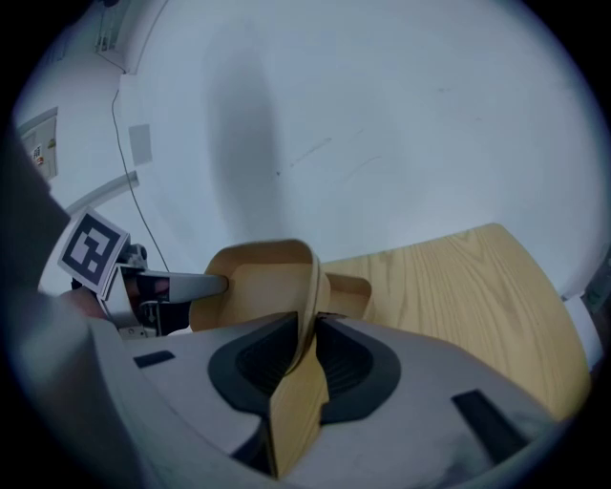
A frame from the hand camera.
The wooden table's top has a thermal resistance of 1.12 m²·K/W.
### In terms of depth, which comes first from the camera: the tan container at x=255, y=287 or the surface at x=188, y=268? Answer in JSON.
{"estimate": "tan container at x=255, y=287"}

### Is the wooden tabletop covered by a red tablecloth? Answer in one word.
No

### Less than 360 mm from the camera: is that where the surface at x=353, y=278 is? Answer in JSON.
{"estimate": true}

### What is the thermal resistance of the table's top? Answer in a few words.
1.12 m²·K/W

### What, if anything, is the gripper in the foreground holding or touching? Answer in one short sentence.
It is holding the edge of a tan container between its dark jaws.

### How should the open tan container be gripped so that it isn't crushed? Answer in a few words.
Gently, by its rim

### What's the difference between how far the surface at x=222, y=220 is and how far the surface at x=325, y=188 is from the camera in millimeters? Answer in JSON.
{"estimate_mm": 174}

